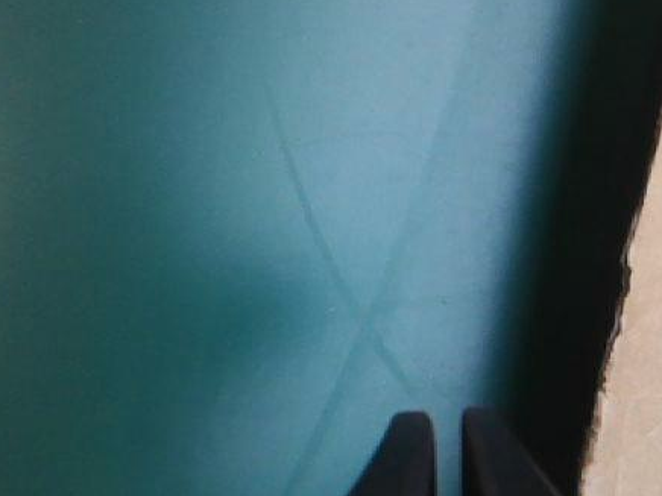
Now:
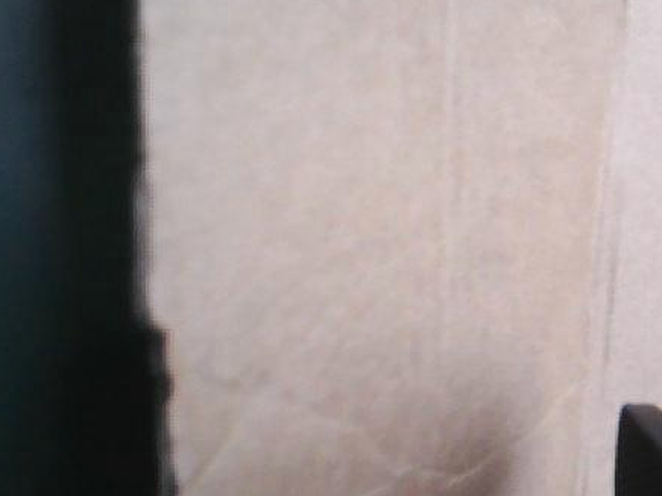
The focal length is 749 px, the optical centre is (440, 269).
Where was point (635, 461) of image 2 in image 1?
on the gripper
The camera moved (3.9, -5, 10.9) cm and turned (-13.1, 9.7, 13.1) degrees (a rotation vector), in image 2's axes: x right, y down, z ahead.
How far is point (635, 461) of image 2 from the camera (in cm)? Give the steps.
Same point in image 1: it moves with the camera, so can't triangulate
Depth by eye: about 10.8 cm
